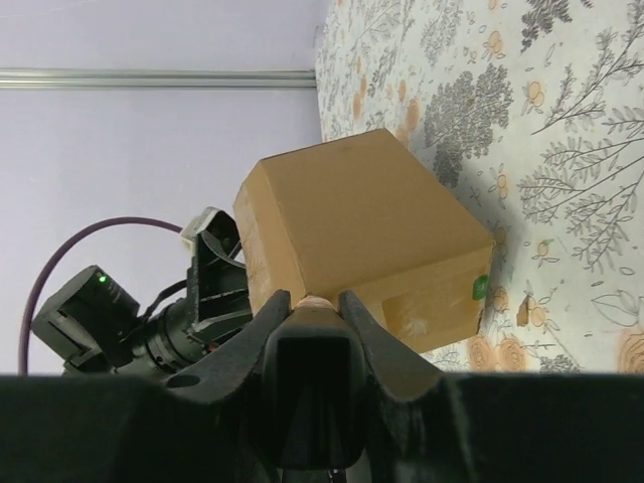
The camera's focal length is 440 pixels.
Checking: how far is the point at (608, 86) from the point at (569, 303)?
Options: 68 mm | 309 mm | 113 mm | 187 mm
113 mm
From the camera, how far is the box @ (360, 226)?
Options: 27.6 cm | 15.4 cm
27.6 cm
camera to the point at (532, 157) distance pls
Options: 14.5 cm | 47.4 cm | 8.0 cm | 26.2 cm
26.2 cm
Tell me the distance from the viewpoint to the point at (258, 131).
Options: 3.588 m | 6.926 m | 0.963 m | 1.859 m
0.963 m
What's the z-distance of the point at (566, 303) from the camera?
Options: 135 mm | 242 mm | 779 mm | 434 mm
242 mm
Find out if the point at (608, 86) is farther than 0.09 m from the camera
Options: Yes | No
Yes
